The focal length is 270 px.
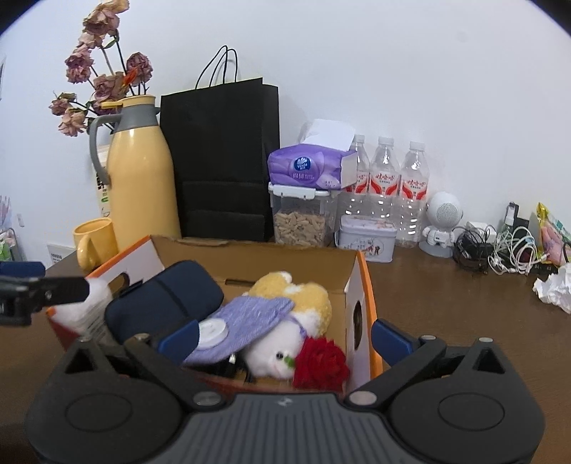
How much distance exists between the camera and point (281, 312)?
0.809 feet

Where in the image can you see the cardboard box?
[360,286]

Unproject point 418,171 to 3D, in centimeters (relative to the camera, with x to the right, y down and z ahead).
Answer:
(26.8, -17.4, 47.0)

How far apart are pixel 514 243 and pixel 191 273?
0.640m

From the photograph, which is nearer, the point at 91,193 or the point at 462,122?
the point at 462,122

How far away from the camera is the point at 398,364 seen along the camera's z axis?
0.234 ft

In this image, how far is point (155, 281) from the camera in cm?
25.2

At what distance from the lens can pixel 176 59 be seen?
1.630ft

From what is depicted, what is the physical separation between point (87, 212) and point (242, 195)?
0.722 metres

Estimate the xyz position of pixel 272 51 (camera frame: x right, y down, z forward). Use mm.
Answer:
(-30, -458, 458)

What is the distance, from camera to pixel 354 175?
46.4cm

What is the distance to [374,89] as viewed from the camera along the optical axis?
45.4 cm

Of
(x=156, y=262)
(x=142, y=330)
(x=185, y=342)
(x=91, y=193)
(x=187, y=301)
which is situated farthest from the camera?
(x=91, y=193)

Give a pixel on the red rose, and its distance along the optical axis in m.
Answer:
(321, 364), 0.214 m

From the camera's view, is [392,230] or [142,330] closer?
[142,330]

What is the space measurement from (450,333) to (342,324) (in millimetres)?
150

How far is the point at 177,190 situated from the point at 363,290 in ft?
1.493

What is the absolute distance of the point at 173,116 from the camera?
475 millimetres

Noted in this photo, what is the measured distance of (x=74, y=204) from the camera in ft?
2.579
